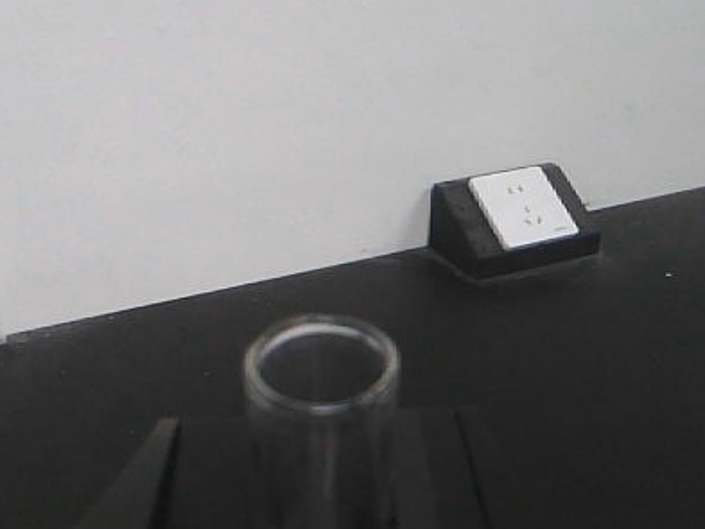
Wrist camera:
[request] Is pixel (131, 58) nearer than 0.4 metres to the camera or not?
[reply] Nope.
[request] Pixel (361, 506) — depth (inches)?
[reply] 3.8
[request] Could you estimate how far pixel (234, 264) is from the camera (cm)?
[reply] 81.9
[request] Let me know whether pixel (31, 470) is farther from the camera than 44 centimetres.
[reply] Yep.
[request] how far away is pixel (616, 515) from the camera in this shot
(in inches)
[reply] 22.2
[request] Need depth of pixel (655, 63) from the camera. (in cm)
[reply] 95.1
